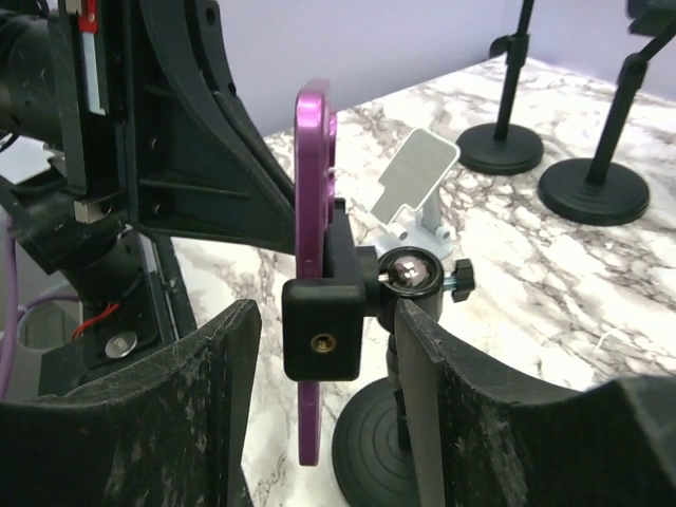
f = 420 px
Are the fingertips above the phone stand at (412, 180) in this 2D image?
no
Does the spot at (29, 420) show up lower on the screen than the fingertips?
yes
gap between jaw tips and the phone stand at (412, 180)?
254 mm
